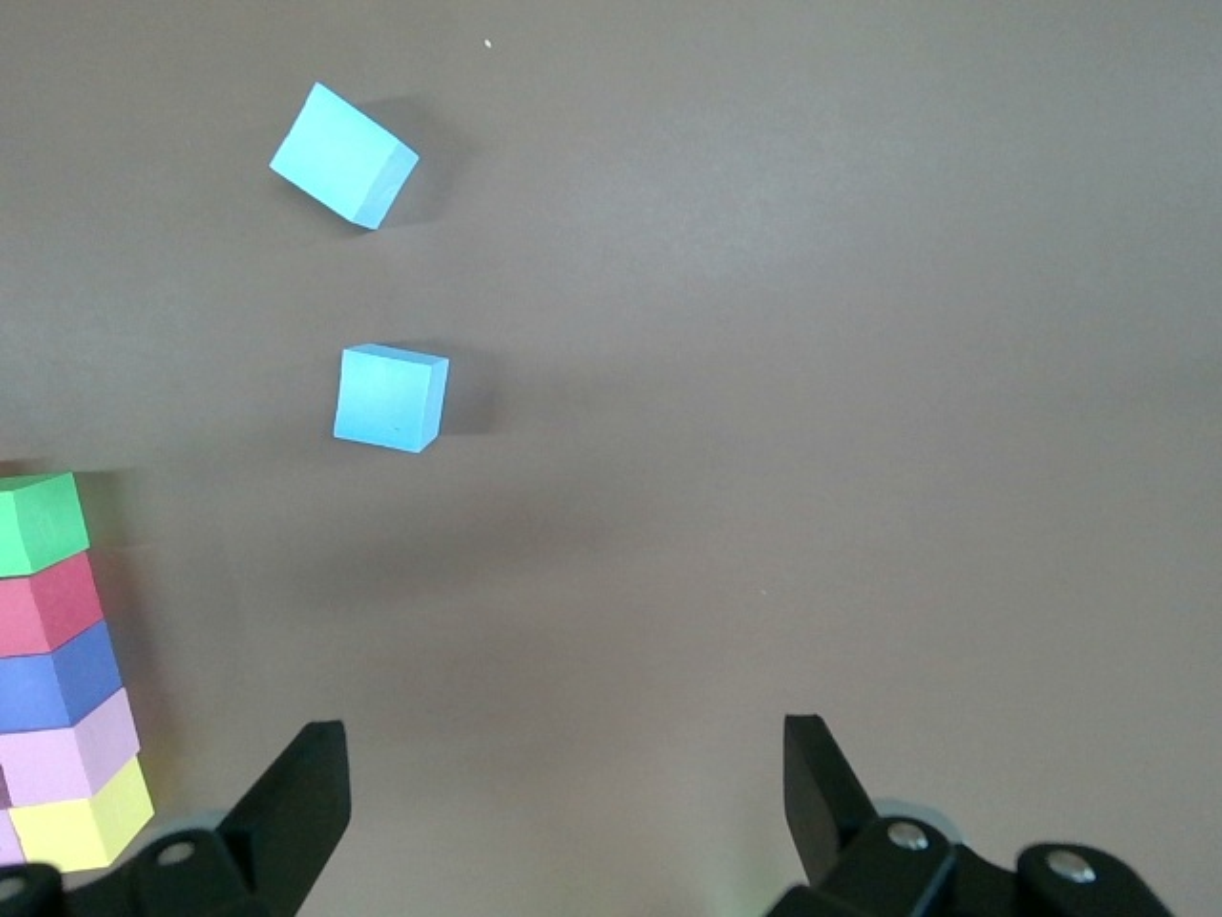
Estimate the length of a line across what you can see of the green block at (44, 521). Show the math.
True size ≈ 6.8 cm
Edges: (44, 474), (44, 568)
Apparent size = 568 - 474 = 94 px
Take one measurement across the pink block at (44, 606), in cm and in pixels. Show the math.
True size ≈ 5.6 cm
Edges: (34, 576), (58, 647)
Apparent size = sqrt((58 - 34)^2 + (647 - 576)^2) = 75 px
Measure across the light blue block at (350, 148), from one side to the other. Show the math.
True size ≈ 6.1 cm
Edges: (317, 199), (371, 118)
Apparent size = sqrt((371 - 317)^2 + (199 - 118)^2) = 97 px
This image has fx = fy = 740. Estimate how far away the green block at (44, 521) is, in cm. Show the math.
Distance from the camera = focal length * true size / apparent size = 740 * 6.8 / 94 = 53.5 cm
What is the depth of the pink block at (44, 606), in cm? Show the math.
Distance from the camera = focal length * true size / apparent size = 740 * 5.6 / 75 = 55.3 cm
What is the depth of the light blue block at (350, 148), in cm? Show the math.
Distance from the camera = focal length * true size / apparent size = 740 * 6.1 / 97 = 46.5 cm
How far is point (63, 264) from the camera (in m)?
0.529
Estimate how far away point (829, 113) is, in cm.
51.9
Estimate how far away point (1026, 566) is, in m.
0.596
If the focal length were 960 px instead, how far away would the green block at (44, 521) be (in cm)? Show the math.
Distance from the camera = focal length * true size / apparent size = 960 * 6.8 / 94 = 69.4 cm
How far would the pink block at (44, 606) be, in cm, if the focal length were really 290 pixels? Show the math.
Distance from the camera = focal length * true size / apparent size = 290 * 5.6 / 75 = 21.7 cm
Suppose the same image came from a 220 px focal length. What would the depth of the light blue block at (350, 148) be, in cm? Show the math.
Distance from the camera = focal length * true size / apparent size = 220 * 6.1 / 97 = 13.8 cm
